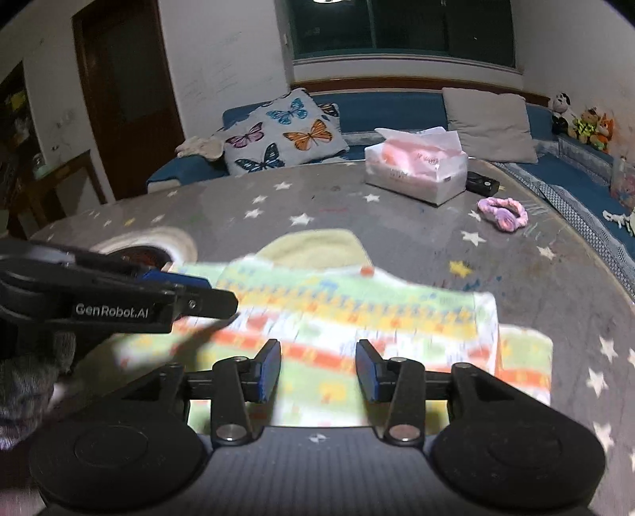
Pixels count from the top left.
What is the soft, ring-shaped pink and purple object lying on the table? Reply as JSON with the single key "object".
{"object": "hair scrunchie"}

As seen in the photo, which lies farther from the camera: the point at (x=224, y=102) or the point at (x=102, y=203)?
the point at (x=102, y=203)

depth from camera for the spot near (x=337, y=309)
7.8 inches

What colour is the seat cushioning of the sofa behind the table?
The sofa's cushioning is blue.

What's the distance from my viewpoint to the point at (x=497, y=88)?
69.0 inches

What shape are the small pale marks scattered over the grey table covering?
Stars

Tell me the distance from the camera to the point at (x=495, y=185).
13.9 inches

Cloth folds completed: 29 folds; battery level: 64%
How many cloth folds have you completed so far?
29 folds

